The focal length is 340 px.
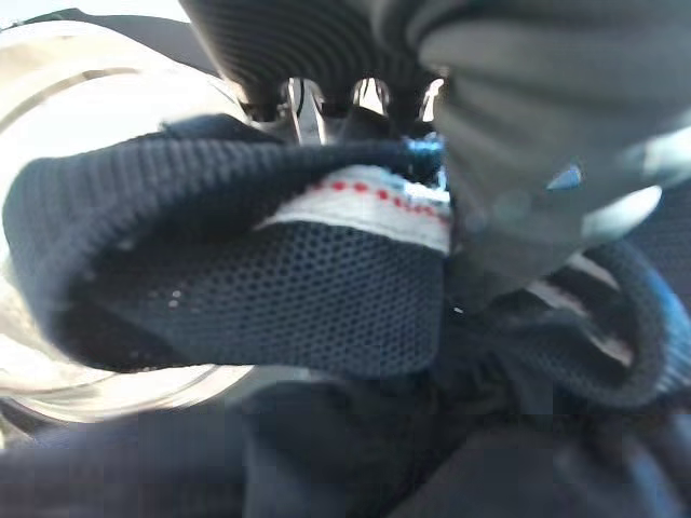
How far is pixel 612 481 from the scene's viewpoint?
0.229 feet

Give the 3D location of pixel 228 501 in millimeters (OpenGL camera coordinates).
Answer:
(-24, -42, -64)

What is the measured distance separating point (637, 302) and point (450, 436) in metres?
0.051

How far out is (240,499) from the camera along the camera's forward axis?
65 mm

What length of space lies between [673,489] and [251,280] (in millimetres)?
107

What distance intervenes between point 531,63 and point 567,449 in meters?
0.076

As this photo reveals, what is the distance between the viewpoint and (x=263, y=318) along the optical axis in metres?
0.065

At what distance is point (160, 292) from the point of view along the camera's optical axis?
2.42 inches

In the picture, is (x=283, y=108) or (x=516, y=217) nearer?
(x=516, y=217)

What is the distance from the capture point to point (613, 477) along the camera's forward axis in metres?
0.071

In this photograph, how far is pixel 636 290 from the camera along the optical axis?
6.9 cm

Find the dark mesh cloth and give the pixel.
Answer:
(271, 292)

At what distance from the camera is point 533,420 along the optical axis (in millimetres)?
80

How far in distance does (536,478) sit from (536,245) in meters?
0.048

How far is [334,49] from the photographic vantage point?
63mm

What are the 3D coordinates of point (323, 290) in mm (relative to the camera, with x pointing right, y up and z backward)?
(-6, -3, -65)

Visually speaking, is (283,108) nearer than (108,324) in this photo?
No

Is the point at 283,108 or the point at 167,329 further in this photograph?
the point at 283,108
